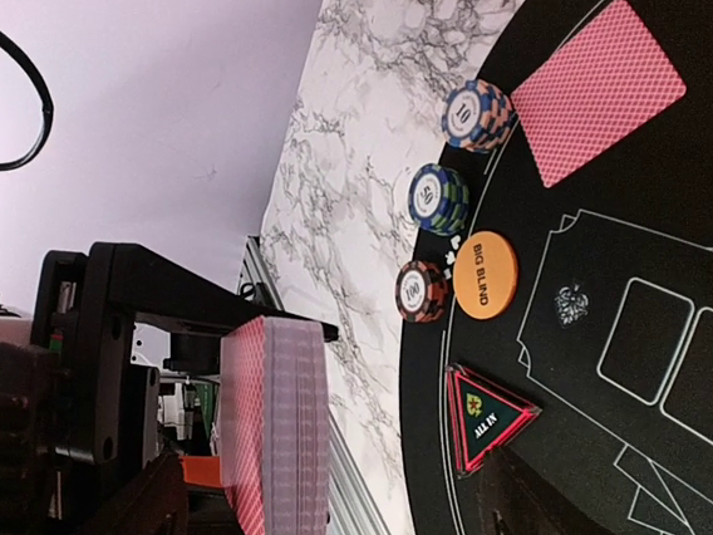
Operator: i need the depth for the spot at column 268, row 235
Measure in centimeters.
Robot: 61.5
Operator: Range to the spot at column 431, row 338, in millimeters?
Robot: 278
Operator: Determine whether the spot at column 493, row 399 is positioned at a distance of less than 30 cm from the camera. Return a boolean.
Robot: True
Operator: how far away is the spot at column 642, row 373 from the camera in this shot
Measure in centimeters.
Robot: 15.1
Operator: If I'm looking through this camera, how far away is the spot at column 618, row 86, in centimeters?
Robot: 16.4
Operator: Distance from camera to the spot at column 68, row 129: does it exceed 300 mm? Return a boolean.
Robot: True
